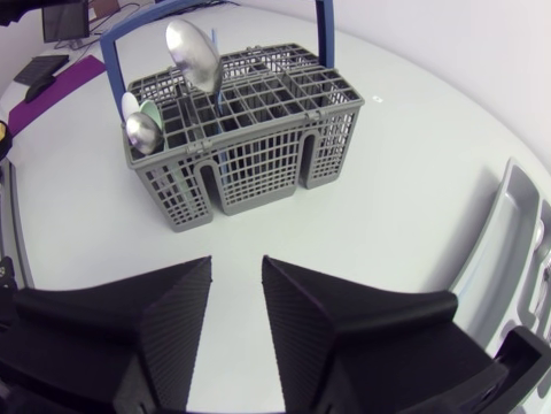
Looking through the camera, the spoon at [193, 52] is about 138 mm away.
The offset in depth of the spot at pixel [449, 197] relative to the basket at [239, 145] is 107 mm.
Looking at the spot at pixel [458, 156] and the spot at pixel [85, 58], the camera sits closer to the spot at pixel [458, 156].
The spoon at [193, 52] and the spot at pixel [212, 386] are 271 mm apart.
Seen from the camera, the spot at pixel [53, 130] lies at a depth of 388 mm.
